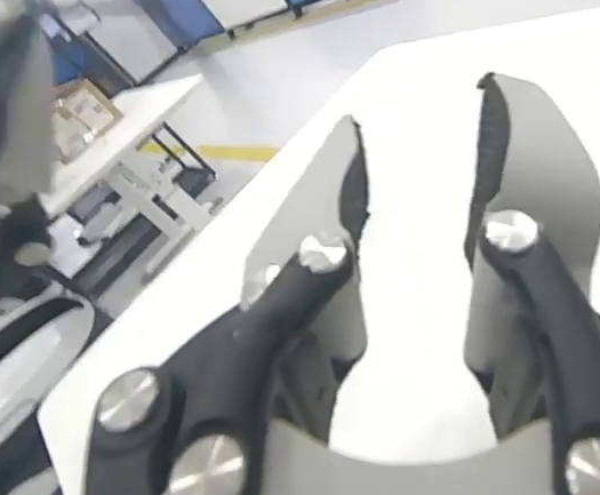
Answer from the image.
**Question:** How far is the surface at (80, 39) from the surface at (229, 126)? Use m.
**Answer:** The distance of the surface at (80, 39) from the surface at (229, 126) is about 2.454 m.

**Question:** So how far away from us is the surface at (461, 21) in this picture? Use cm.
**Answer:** The surface at (461, 21) lies at roughly 207.4 cm from the camera.

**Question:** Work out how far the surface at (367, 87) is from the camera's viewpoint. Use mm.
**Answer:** Looking through the camera, the surface at (367, 87) is about 662 mm away.

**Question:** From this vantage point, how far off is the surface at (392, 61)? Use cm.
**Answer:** Looking through the camera, the surface at (392, 61) is about 67.2 cm away.

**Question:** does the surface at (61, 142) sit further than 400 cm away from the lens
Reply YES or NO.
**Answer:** NO.

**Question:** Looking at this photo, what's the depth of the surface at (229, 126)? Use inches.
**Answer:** From the lens, the surface at (229, 126) is about 117.4 in away.

